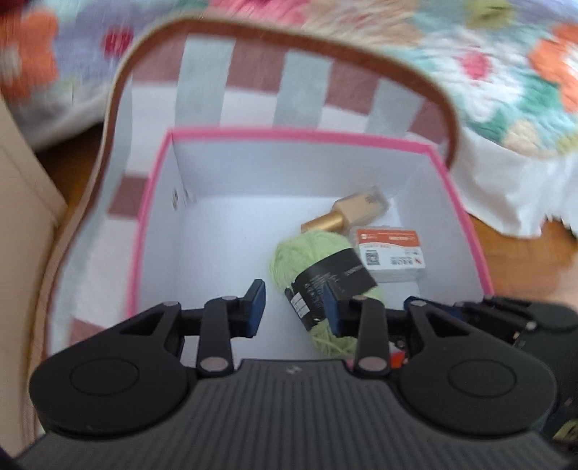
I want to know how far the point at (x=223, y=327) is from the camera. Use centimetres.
Seen from the camera, the point at (x=223, y=327) lies at a depth of 8.0 cm.
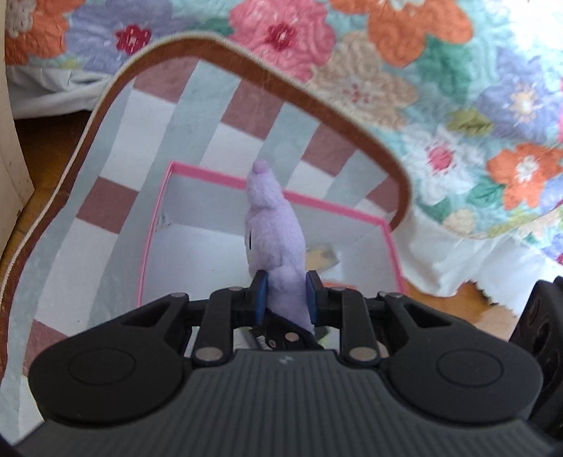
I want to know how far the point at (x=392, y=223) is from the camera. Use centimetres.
Seen from the camera, the point at (x=392, y=223) lies at a depth of 45.5 cm.
